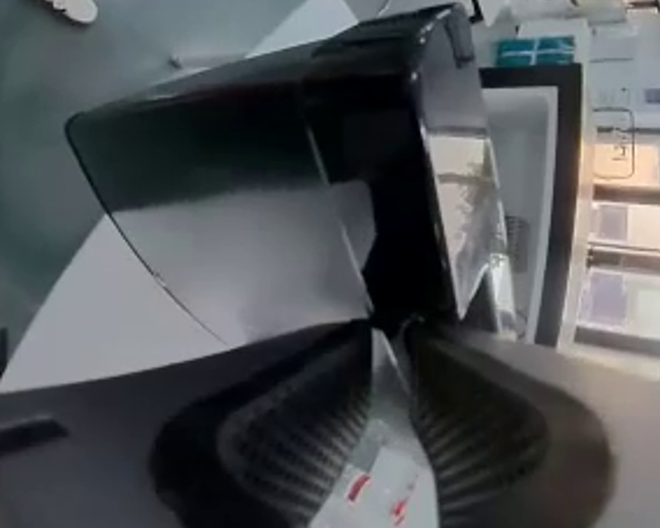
- Tell me: the spot at (579, 54) or the spot at (644, 250), which is nearer the camera?
= spot at (644, 250)
- What distance is the spot at (635, 131) from the camera at? Use feet. Just the number.
= 9.5
- Camera-to-spot at (614, 317) range? Use feet. Just the number.
= 8.6
- Given the spot at (403, 3) and the spot at (610, 152), return the one closer to the camera.
= spot at (403, 3)
- What is the Euclidean distance between the spot at (610, 152) and the spot at (403, 3)? Use feet. Just the number.
= 9.7
- Are the camera and the spot at (654, 159) separated by more than 6 ft?
= yep
